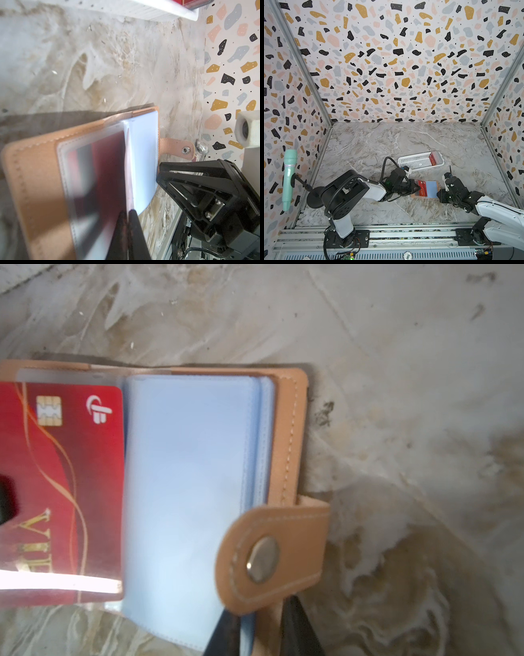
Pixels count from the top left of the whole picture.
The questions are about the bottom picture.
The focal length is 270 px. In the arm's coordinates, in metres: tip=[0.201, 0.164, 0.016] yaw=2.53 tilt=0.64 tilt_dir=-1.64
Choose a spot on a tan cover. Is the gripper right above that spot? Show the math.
Tan cover: pixel (292, 427)
Going straight down, the gripper lands at: (266, 610)
Offset right in the image: about 0.011 m
Offset up in the image: about 0.060 m
Image right, in the arm's axes = (cos(yaw), sin(yaw)) = (cos(2.53), sin(2.53)) = (-0.819, 0.574)
Image up, in the arm's axes = (-sin(yaw), cos(yaw)) = (-0.574, -0.819)
Move = offset right * image right + offset up * image up = 0.011 * (-0.819, 0.574) + 0.060 * (-0.574, -0.819) = (-0.043, -0.043) m
New position = tip + move = (0.201, 0.164) + (-0.043, -0.043) = (0.158, 0.121) m
Distance to move = sqrt((-0.043)^2 + (-0.043)^2) = 0.061 m
Lined up (within 0.02 m)? 0.061 >= 0.02, so no
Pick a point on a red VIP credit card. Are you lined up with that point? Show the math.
Red VIP credit card: pixel (50, 469)
Going straight down, the gripper lands at: (266, 610)
Offset right in the image: about -0.087 m
Offset up in the image: about 0.048 m
Image right, in the arm's axes = (cos(yaw), sin(yaw)) = (cos(2.53), sin(2.53)) = (-0.819, 0.574)
Image up, in the arm's axes = (-sin(yaw), cos(yaw)) = (-0.574, -0.819)
Move = offset right * image right + offset up * image up = -0.087 * (-0.819, 0.574) + 0.048 * (-0.574, -0.819) = (0.044, -0.089) m
New position = tip + move = (0.201, 0.164) + (0.044, -0.089) = (0.245, 0.075) m
Distance to move = sqrt(0.044^2 + (-0.089)^2) = 0.099 m
Lined up (within 0.02 m)? 0.099 >= 0.02, so no
